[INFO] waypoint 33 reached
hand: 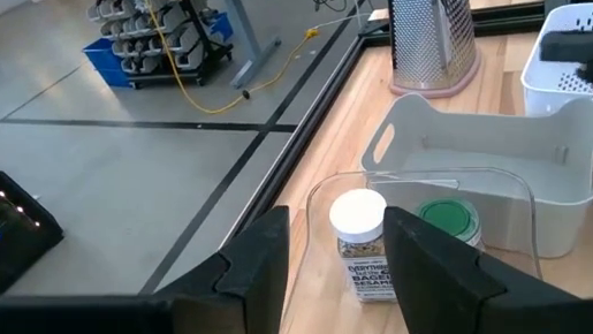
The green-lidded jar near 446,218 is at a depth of 28 centimeters.
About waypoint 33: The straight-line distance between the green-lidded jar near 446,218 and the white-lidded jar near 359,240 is 7 centimeters.
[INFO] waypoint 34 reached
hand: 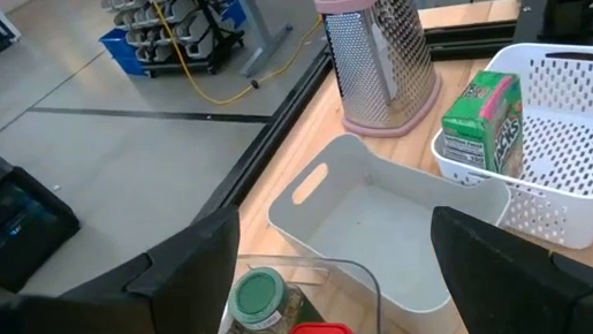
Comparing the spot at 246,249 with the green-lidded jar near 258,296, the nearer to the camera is the green-lidded jar near 258,296.
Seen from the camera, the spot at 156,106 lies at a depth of 303 centimeters.
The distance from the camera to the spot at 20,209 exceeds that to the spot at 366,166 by 158 centimeters.
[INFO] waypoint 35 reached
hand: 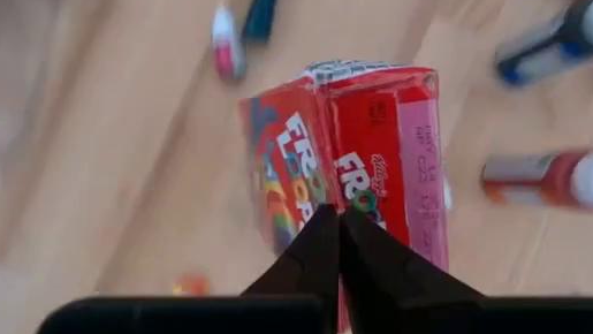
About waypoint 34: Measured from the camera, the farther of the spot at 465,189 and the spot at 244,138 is the spot at 244,138.
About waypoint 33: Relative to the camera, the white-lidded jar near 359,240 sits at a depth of 28 centimeters.
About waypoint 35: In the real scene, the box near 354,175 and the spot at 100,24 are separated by 23 centimeters, point to point.
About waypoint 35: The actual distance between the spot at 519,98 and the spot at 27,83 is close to 35 centimeters.
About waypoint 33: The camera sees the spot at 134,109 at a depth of 315 centimeters.
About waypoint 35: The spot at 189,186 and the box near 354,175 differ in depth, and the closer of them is the box near 354,175.
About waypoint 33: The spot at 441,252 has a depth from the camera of 7 centimeters.
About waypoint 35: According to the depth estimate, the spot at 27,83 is 25 centimeters from the camera.
